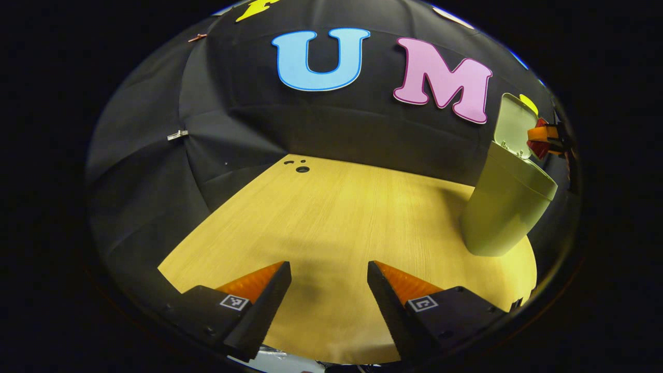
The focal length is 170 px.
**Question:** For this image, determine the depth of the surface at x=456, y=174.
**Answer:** 57.7 cm

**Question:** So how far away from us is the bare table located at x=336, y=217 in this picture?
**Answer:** 43.8 cm

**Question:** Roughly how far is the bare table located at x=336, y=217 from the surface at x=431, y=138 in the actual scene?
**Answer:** 45.6 cm

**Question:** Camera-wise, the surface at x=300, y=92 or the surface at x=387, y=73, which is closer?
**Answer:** the surface at x=387, y=73

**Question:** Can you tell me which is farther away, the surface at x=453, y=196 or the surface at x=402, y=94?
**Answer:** the surface at x=453, y=196

